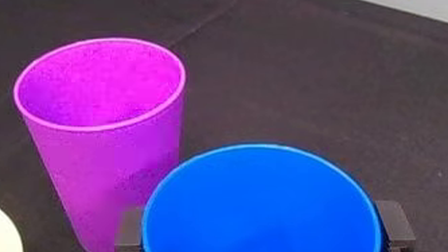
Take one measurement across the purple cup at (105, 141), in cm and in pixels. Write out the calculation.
True size ≈ 5.5 cm
Edges: (47, 169), (182, 107)
Size in pixels = √((182 − 47)² + (169 − 107)²) = 149 px
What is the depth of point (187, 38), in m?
0.395
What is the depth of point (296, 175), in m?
0.179
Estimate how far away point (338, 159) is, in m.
0.286
